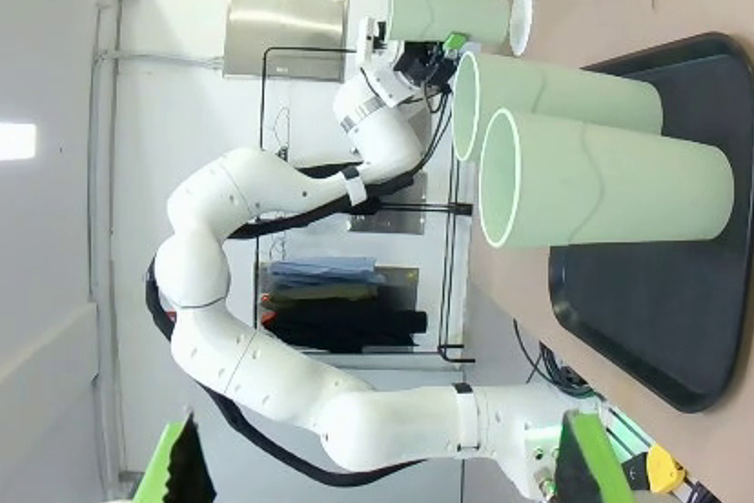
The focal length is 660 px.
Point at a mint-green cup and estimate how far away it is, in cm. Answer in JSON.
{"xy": [560, 181], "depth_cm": 36.8}
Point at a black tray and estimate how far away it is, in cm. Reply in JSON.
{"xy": [658, 308], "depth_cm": 48.8}
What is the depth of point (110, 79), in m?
4.04
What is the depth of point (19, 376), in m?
3.01
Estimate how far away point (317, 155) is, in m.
4.21
